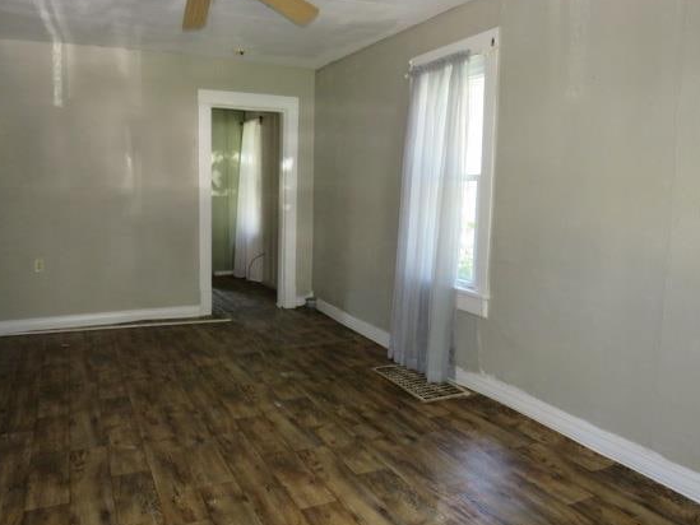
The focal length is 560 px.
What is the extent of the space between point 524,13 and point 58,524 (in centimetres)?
330

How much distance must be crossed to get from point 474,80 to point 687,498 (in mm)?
2509

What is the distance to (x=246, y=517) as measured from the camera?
7.34 feet

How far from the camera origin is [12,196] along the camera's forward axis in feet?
15.2

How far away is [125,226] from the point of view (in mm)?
5058

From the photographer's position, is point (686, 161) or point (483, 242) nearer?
point (686, 161)

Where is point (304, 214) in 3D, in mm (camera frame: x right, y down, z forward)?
(-479, -499, 5842)

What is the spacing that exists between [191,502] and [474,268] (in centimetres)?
208

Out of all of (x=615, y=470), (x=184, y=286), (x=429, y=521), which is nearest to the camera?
(x=429, y=521)

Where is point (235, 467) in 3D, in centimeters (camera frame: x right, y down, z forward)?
(-53, 95, 263)

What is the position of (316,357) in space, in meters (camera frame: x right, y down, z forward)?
(-0.25, 0.72, 4.28)

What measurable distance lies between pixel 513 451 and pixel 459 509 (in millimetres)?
610

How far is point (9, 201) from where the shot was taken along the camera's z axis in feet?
15.2

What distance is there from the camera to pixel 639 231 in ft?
8.44

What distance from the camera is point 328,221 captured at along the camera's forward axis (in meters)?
5.51

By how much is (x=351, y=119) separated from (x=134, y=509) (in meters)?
3.65

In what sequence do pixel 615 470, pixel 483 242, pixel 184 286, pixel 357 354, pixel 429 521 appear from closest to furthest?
pixel 429 521, pixel 615 470, pixel 483 242, pixel 357 354, pixel 184 286

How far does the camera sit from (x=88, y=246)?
16.2ft

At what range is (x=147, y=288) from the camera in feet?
17.1

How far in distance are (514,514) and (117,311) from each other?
13.1ft

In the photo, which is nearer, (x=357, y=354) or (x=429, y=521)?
(x=429, y=521)

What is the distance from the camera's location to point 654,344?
8.32 ft

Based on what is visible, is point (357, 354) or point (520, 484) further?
point (357, 354)
